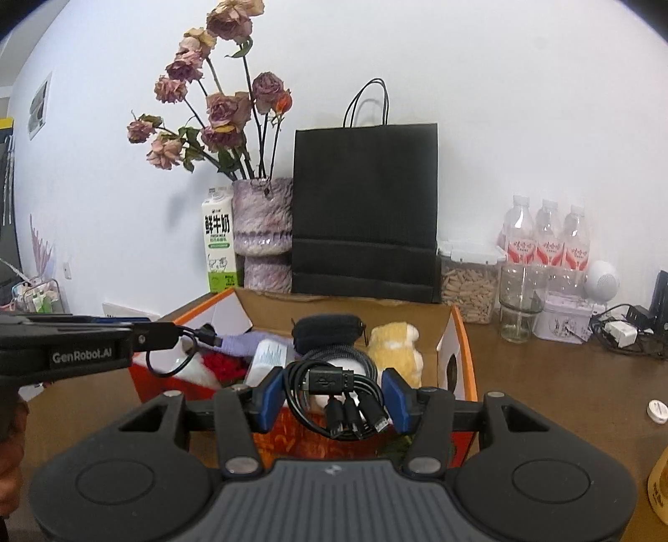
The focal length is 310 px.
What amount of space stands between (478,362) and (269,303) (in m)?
0.316

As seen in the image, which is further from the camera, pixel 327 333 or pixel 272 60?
pixel 272 60

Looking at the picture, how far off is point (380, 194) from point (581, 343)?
433mm

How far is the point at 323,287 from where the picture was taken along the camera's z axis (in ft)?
1.850

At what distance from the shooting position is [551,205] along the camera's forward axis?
448mm

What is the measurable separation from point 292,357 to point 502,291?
1.167ft

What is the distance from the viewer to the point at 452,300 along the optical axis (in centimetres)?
50.2

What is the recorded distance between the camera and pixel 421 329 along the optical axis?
0.408 m

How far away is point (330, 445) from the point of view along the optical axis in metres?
0.220

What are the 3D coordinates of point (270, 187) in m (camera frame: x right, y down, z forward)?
(-0.117, -0.206, 0.529)

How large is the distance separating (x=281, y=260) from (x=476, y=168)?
422 millimetres

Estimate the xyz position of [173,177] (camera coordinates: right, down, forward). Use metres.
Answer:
(-0.454, -0.348, 0.737)

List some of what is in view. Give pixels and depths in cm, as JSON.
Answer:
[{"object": "yellow plush toy", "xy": [394, 345], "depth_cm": 31.9}, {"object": "cardboard box", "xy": [457, 333], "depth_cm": 32.9}]

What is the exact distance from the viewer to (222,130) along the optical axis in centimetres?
42.3

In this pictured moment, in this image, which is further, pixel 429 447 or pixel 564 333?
pixel 564 333

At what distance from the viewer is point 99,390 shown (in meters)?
0.316

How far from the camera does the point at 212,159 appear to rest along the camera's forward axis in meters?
0.533

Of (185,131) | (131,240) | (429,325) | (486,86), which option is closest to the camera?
(429,325)
